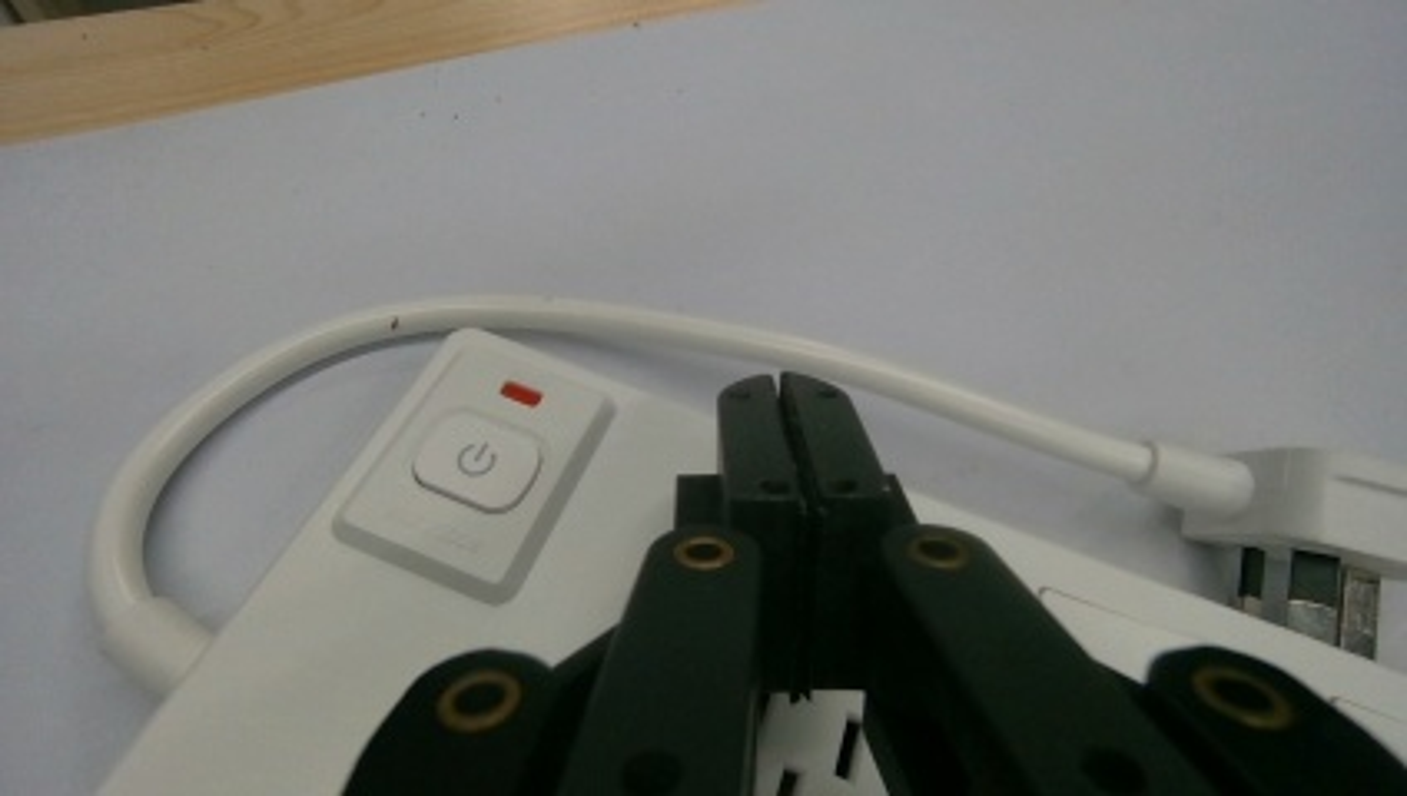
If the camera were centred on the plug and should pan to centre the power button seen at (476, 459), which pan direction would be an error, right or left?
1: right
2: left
1
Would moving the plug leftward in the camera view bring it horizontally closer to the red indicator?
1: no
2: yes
2
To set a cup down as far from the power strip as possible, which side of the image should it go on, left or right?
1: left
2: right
2
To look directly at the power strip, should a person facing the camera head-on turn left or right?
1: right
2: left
1
